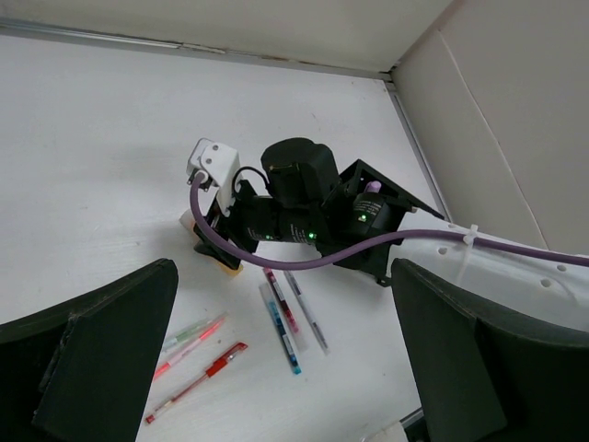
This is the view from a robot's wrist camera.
> The red pen at pixel (230, 354) right of the gripper? Return a boolean.
False
> If I'm looking through this camera, how far away is the red pen at pixel (230, 354) in m? Digits only.
0.485
